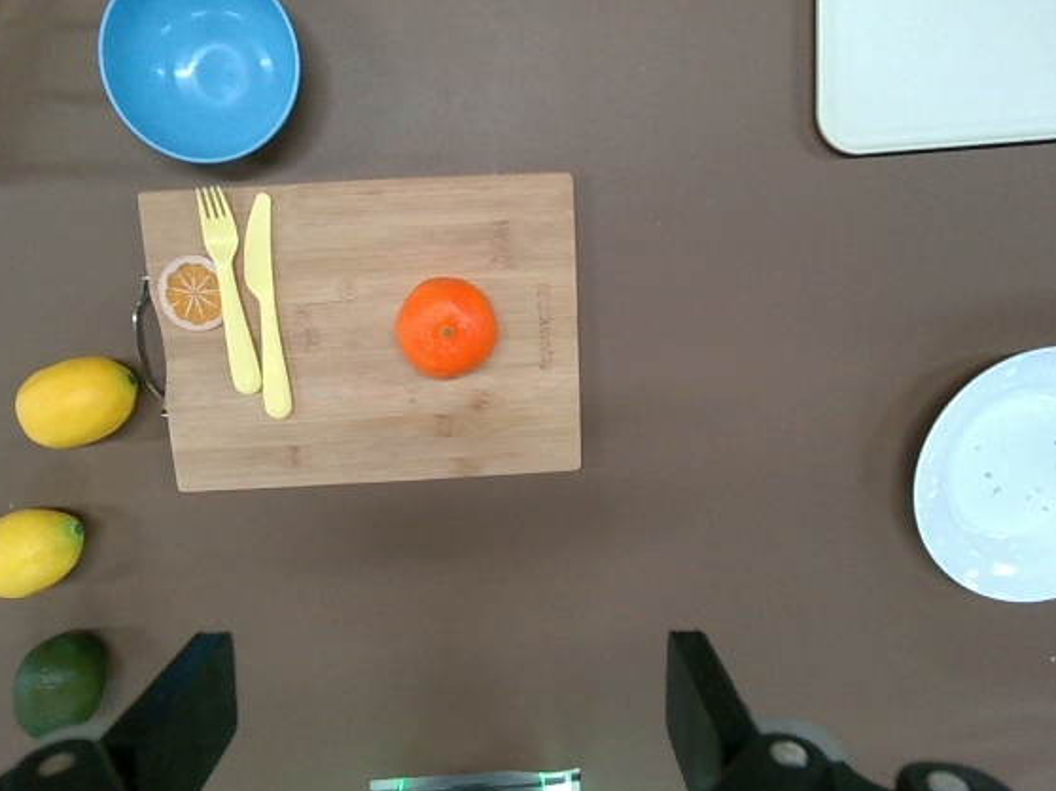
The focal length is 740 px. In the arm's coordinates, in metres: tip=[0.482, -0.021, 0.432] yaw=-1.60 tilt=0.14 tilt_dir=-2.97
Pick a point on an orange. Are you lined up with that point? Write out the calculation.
Orange: at (445, 318)
Where the gripper would land: (470, 343)
Gap right in the image ≈ -0.017 m
Gap up in the image ≈ 0.019 m
Image right, in the arm's axes = (cos(yaw), sin(yaw)) = (cos(-1.60), sin(-1.60)) = (-0.029, -1.000)
Image up, in the arm's axes = (-sin(yaw), cos(yaw)) = (1.000, -0.029)
Move = gap right * image right + gap up * image up = -0.017 * (-0.029, -1.000) + 0.019 * (1.000, -0.029) = (0.019, 0.016) m
Goal = tip + move = (0.482, -0.021) + (0.019, 0.016) = (0.501, -0.005) m
Length of the move = sqrt(0.019^2 + 0.016^2) = 0.025 m
Lined up (within 0.02 m)? 0.025 >= 0.02, so no
